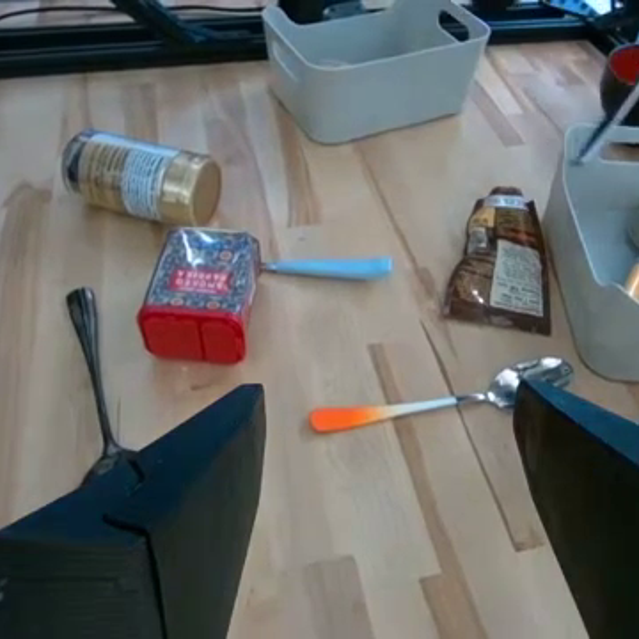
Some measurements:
To line the gripper up with the silver spoon at <547, 370>, it needs to move 11.6 centimetres right.
The approach depth from the fingertips to the blue-handled utensil at <370, 267> is about 31.9 centimetres.
In the gripper's forward direction, the gap from the tips to the silver spoon at <547, 370> measures 23.7 centimetres.
